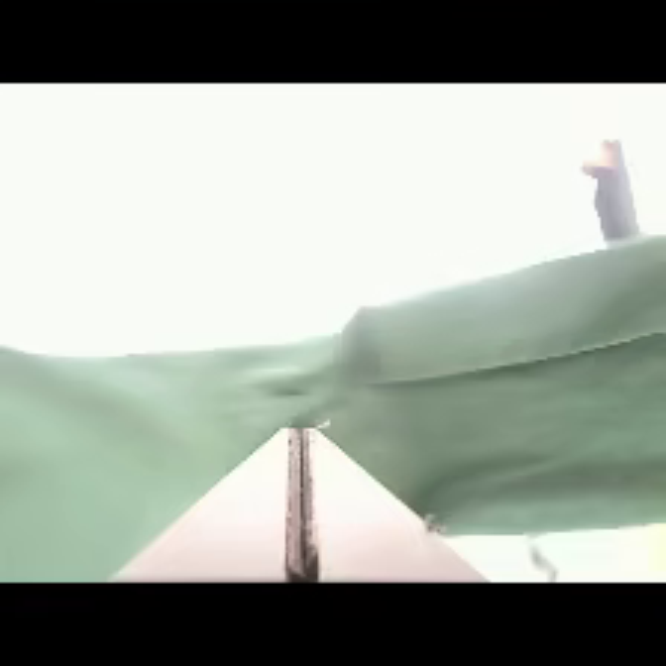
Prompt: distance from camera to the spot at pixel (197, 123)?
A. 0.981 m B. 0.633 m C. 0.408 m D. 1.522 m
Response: C.

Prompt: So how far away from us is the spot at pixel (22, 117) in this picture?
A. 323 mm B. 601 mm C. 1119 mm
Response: A.

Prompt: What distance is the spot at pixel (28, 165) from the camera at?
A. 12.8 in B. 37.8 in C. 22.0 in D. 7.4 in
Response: A.

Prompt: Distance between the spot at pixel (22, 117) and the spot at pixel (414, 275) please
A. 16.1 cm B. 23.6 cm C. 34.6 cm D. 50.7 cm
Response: C.

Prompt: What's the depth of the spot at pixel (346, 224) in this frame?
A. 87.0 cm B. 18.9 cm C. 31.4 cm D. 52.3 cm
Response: D.

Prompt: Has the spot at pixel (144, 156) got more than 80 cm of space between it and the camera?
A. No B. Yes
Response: A.

